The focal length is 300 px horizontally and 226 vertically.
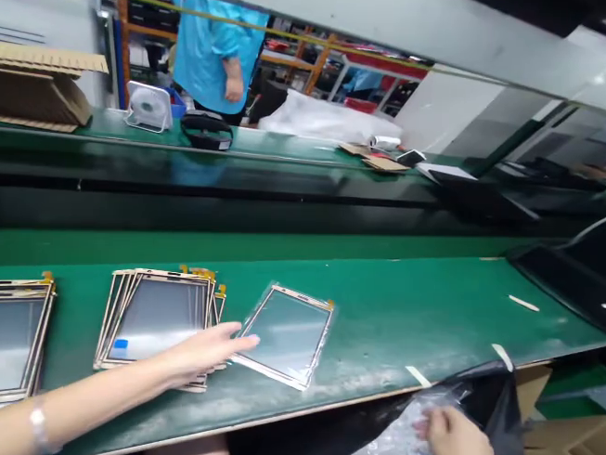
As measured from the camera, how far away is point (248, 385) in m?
0.337

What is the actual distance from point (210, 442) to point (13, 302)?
402 mm

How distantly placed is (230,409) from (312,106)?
1.873m

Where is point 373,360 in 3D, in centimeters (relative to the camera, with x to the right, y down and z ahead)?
(11.2, 28.1, 46.3)

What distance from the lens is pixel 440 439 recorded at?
338 millimetres

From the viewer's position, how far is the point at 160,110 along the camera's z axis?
3.199ft

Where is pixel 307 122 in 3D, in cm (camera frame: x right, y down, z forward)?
(-0.6, -72.2, 181.6)

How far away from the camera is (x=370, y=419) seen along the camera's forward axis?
44.6 centimetres

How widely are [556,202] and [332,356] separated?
93.96 inches

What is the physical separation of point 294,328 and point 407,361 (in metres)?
0.596

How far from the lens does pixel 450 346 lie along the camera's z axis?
566mm

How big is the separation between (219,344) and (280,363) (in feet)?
2.246

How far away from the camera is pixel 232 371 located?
34.6cm

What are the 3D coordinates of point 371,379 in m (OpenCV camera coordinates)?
(0.102, 0.297, 0.423)

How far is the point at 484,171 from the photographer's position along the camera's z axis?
69.96 inches

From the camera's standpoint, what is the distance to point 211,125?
1133mm

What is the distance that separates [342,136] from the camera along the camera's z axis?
183.3 cm
